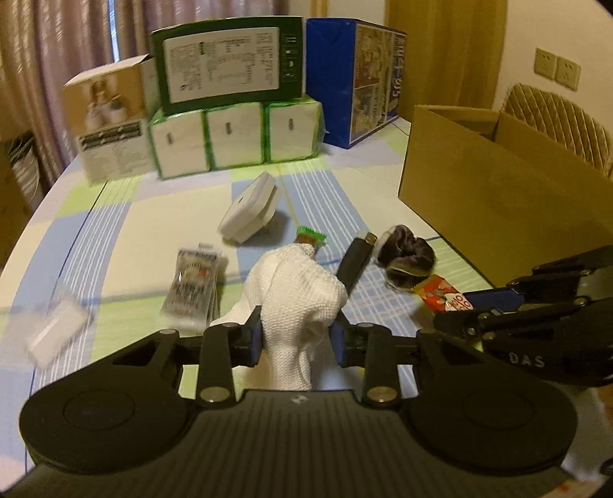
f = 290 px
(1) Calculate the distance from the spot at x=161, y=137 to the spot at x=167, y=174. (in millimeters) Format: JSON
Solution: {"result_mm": 60}
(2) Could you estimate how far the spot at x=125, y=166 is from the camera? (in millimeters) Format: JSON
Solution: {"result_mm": 384}
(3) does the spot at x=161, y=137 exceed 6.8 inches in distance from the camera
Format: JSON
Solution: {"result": true}
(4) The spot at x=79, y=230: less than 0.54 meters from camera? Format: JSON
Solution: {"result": true}
